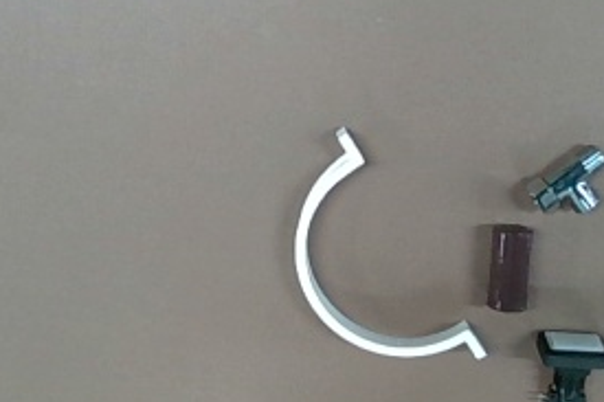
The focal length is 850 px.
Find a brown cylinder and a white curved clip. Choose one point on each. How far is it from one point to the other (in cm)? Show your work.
Brown cylinder: pixel (512, 242), depth: about 61.8 cm
White curved clip: pixel (453, 337), depth: about 63.8 cm
Offset in the image plane: about 8.2 cm
Depth offset = 63.8 - 61.8 = 2.0 cm
Straight-line distance = sqrt(offset in the image plane^2 + depth offset^2) = sqrt(8.2^2 + 2.0^2) = 8.4 cm
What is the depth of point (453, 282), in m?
0.650
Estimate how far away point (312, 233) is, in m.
0.649
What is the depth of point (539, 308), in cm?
65.1
